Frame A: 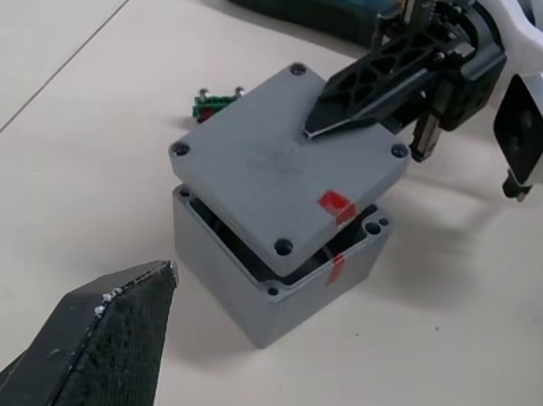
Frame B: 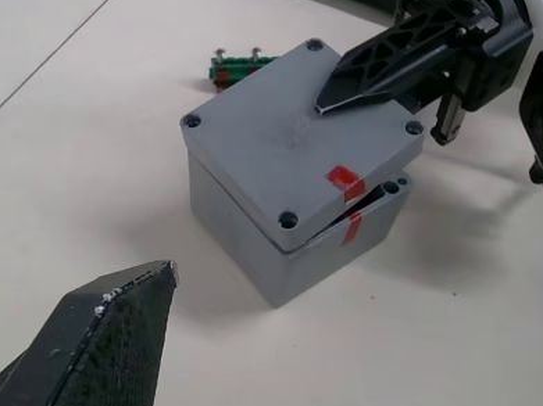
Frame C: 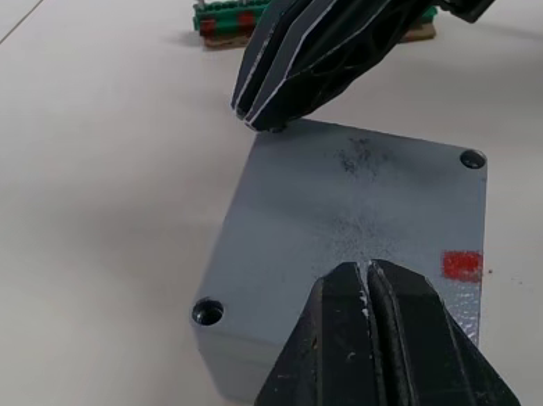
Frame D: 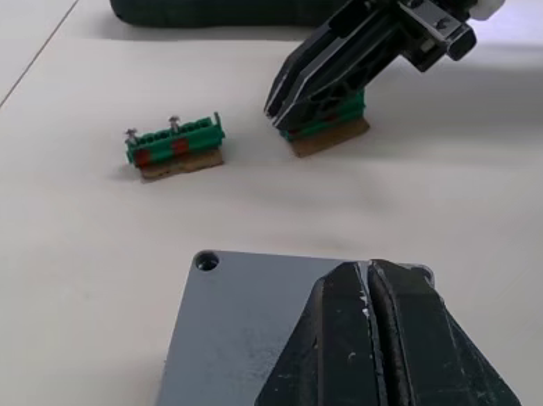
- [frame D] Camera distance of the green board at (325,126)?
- about 29.3cm
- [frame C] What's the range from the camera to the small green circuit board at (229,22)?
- about 28.4cm
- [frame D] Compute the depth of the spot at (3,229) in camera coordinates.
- about 26.8cm
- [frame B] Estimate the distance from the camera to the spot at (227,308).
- about 24.4cm
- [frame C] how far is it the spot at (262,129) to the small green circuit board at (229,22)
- about 14.2cm
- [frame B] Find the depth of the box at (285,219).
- about 20.9cm
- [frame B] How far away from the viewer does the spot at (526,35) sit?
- about 24.2cm
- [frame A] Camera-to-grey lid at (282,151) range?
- about 23.1cm
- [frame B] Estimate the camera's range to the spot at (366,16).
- about 41.1cm
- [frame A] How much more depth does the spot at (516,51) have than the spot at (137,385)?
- about 17.4cm
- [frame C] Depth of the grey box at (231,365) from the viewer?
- about 14.6cm
